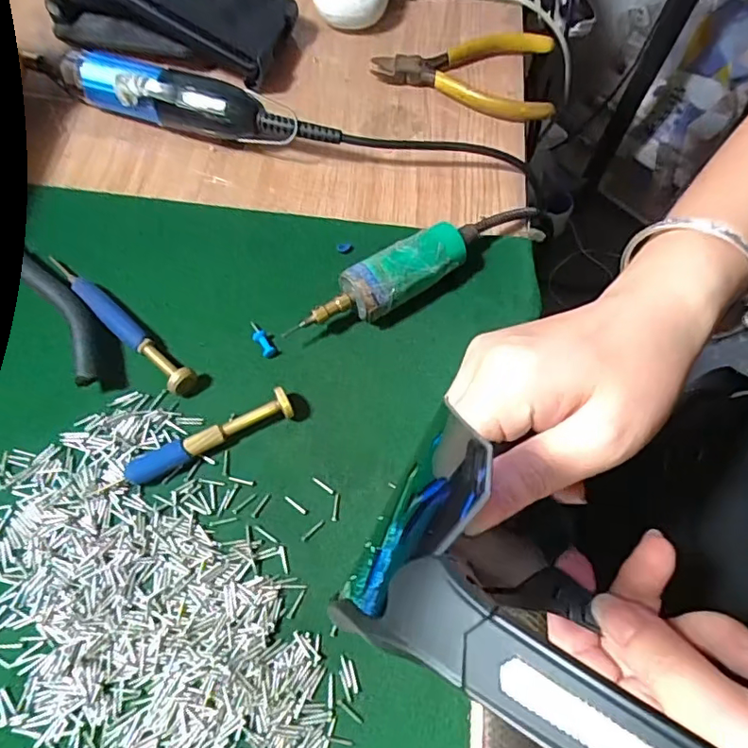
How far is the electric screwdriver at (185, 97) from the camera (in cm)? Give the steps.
Edges: (61, 73), (342, 136)
Physical span across the line of sight ≈ 17.4 cm
Apparent span = √((342 − 61)² + (136 − 73)²) = 288 px
Focal length ≈ 560 px
Depth = focal length × physical span ÷ apparent span = 560 × 17.4 ÷ 288 = 33.8 cm
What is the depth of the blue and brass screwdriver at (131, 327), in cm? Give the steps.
Edges: (50, 257), (187, 393)
Physical span across the line of sight ≈ 9.9 cm
Apparent span = √((187 − 50)² + (393 − 257)²) = 193 px
Depth = focal length × physical span ÷ apparent span = 560 × 9.9 ÷ 193 = 28.7 cm
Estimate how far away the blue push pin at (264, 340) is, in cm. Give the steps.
Edges: (252, 322), (274, 357)
Physical span across the line of sight ≈ 2.1 cm
Apparent span = √((274 − 252)² + (357 − 322)²) = 41 px
Depth = focal length × physical span ÷ apparent span = 560 × 2.1 ÷ 41 = 28.7 cm
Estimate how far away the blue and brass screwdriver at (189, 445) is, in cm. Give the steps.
Edges: (98, 493), (290, 399)
Physical span across the line of sight ≈ 9.9 cm
Apparent span = √((290 − 98)² + (493 − 399)²) = 214 px
Depth = focal length × physical span ÷ apparent span = 560 × 9.9 ÷ 214 = 25.9 cm
